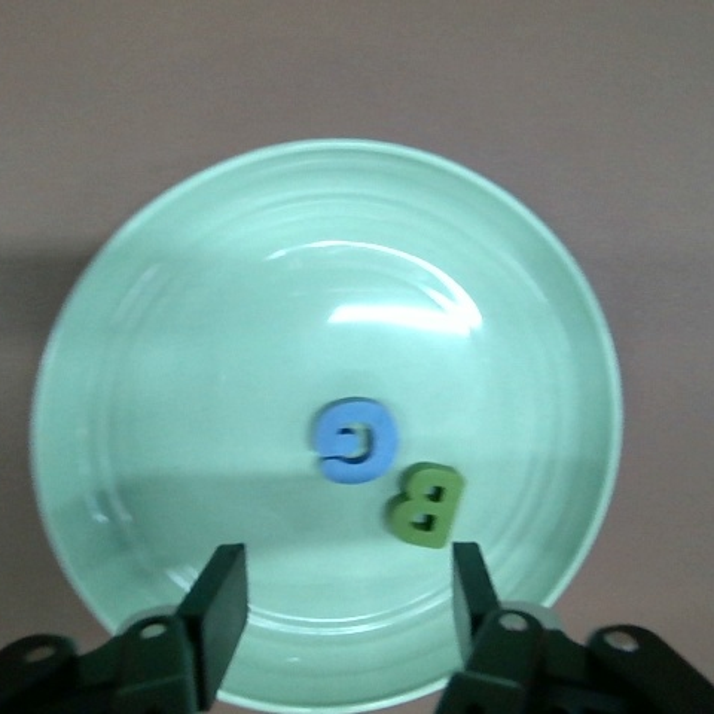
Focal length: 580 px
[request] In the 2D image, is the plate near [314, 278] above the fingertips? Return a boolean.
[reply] True
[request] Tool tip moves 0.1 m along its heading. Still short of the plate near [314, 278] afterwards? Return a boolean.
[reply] False
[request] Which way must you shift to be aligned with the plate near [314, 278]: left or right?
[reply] Left
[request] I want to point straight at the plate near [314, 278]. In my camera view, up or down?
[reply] Up
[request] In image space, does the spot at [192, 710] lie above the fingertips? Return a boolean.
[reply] False
